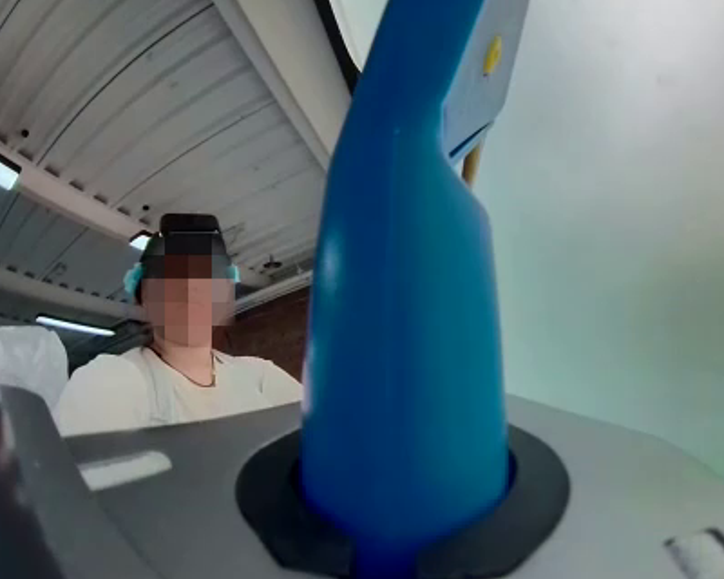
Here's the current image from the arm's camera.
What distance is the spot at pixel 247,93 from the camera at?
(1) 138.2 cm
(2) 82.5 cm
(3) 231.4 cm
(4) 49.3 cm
(1) 138.2 cm

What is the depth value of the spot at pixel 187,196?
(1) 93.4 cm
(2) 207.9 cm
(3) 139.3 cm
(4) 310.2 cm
(2) 207.9 cm

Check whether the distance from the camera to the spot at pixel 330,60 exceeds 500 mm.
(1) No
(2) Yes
(2) Yes

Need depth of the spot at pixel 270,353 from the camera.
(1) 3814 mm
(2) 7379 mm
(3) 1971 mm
(1) 3814 mm

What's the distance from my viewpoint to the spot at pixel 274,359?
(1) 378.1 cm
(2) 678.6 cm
(1) 378.1 cm

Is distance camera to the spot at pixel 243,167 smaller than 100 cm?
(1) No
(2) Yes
(1) No

